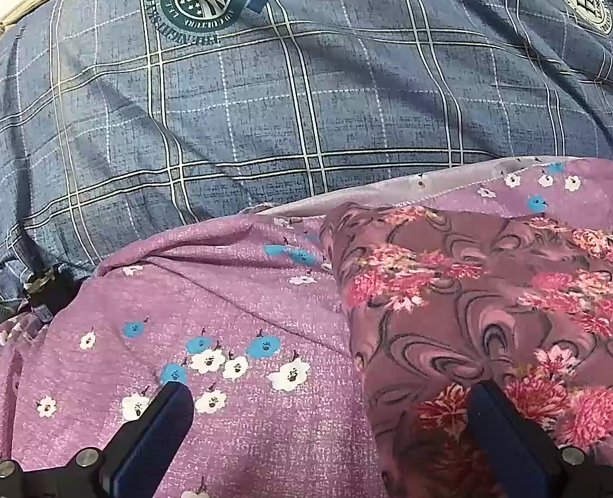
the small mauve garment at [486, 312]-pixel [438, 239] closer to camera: The small mauve garment at [486, 312].
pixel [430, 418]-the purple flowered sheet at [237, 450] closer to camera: Pixel [430, 418].
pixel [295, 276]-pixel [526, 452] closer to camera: Pixel [526, 452].
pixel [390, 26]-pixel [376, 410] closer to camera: Pixel [376, 410].
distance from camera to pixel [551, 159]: 12.4 in.
